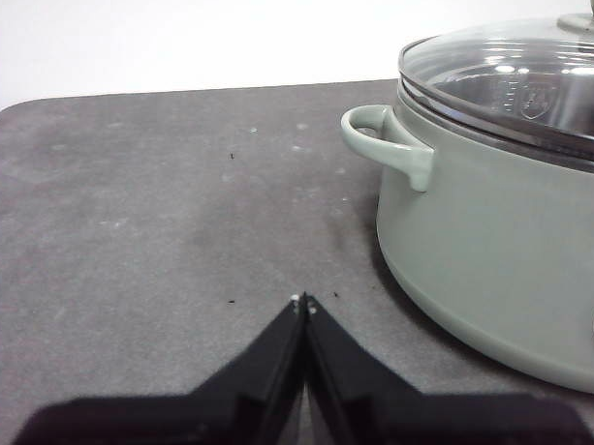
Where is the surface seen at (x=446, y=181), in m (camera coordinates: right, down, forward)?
(0.074, -0.021, 0.219)

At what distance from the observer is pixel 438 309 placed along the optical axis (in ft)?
0.83

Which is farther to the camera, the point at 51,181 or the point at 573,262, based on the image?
the point at 51,181

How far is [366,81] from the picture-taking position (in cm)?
76.4

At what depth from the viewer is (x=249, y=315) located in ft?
0.97

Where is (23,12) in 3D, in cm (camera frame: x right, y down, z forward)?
(-41.3, -31.9, 67.1)

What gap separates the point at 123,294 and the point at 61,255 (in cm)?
8.1

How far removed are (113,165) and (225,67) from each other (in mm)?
325

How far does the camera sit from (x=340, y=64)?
766mm

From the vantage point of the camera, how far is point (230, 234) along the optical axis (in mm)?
379

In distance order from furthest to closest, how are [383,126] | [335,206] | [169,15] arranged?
[169,15]
[335,206]
[383,126]

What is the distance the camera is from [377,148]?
0.753 ft

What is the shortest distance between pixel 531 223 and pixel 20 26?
0.78m

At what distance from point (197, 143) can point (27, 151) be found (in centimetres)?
20.2

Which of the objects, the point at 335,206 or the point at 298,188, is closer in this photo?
the point at 335,206

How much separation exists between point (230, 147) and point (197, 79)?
0.27 metres

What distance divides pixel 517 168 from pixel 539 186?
1.1 centimetres

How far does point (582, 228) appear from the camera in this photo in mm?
179

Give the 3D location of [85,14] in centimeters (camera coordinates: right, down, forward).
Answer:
(-32.3, -32.0, 68.1)

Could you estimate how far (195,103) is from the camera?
26.88 inches

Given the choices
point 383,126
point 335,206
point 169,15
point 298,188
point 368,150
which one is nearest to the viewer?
point 368,150

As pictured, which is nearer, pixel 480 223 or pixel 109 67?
pixel 480 223

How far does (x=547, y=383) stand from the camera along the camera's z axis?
0.805 feet
